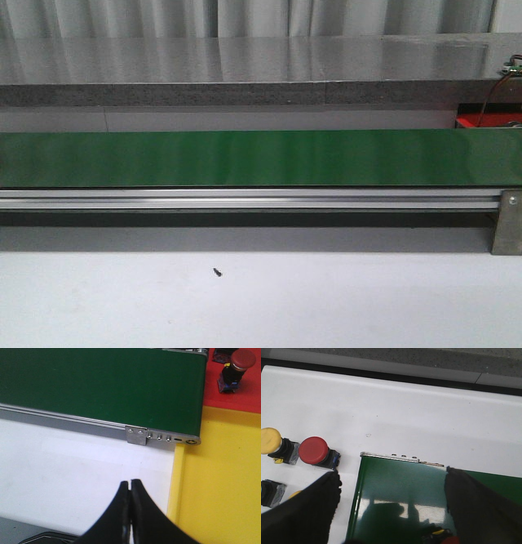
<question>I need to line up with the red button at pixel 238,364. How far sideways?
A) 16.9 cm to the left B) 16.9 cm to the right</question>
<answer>B)</answer>
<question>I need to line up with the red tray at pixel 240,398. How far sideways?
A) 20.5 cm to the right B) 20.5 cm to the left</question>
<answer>A)</answer>
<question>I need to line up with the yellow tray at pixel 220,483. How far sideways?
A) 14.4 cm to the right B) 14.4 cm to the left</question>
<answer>A)</answer>
